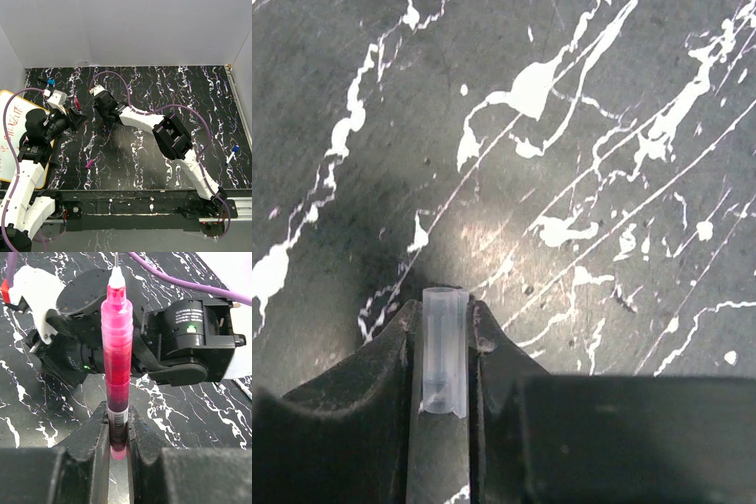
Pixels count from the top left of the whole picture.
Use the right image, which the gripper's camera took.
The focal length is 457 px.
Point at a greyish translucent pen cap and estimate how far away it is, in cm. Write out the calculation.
Location: (445, 352)
Endpoints: (443, 414), (447, 288)
Span in the image = √((447 - 443)² + (414 - 288)²) = 126 px
Physical span ≈ 4.4 cm
Distance = focal length × physical span / span in the image = 457 × 4.4 / 126 = 16.0 cm
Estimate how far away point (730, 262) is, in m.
0.17
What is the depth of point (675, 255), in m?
0.16
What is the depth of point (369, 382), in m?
0.08
